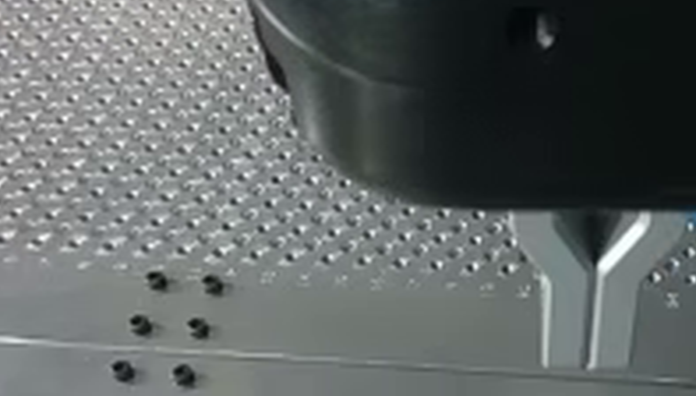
The estimated depth of point 30,277 from the camera is 60.8 cm.
For point 213,341 versus point 181,171, the deeper object is point 181,171.
Of point 245,68 and point 220,380, the camera is closer to point 220,380.
The scene depth at point 44,15 is 78.1 cm.
distance from point 30,277 to point 181,171 is roughly 10.6 cm
Seen from the camera, point 372,270 lies at a depth of 59.0 cm.
